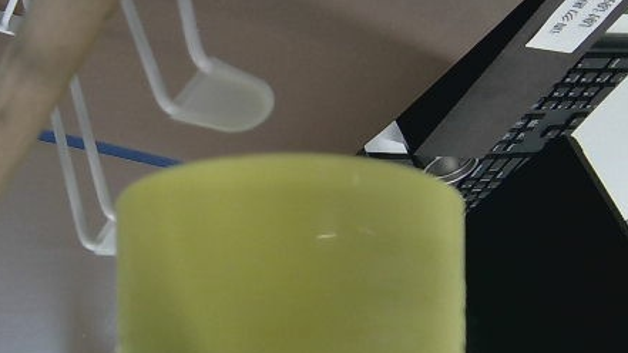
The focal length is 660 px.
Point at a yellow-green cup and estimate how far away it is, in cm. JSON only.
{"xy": [291, 328], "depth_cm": 9.8}
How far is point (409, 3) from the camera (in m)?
0.375
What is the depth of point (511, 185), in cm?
49.9
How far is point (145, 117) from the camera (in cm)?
40.2
